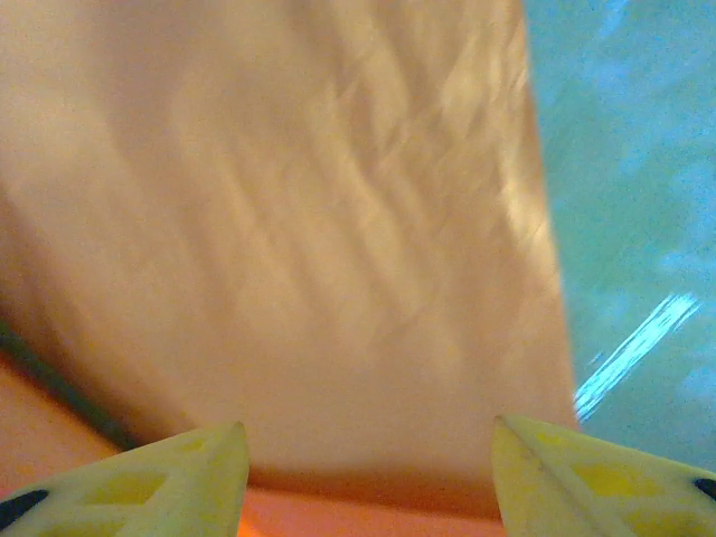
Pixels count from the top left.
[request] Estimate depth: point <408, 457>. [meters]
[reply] 0.190 meters
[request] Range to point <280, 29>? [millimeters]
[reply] 160 millimeters
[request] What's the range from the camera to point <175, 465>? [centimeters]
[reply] 7.1 centimeters
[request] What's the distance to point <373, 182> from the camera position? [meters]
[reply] 0.164 meters
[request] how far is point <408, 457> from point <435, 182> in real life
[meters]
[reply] 0.118 meters
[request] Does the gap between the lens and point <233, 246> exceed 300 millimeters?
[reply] no
